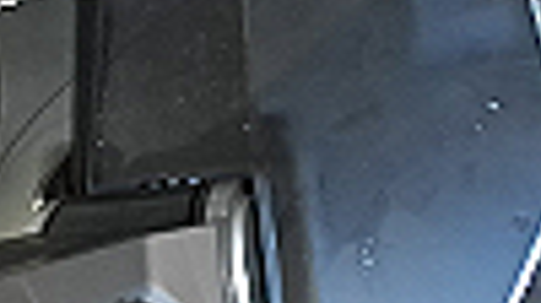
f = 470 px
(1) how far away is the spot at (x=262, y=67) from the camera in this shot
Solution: It's roughly 44.0 centimetres from the lens.
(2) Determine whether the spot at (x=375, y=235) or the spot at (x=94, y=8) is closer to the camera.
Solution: The closer one is the spot at (x=375, y=235).
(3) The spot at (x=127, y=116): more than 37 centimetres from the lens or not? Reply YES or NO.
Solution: YES
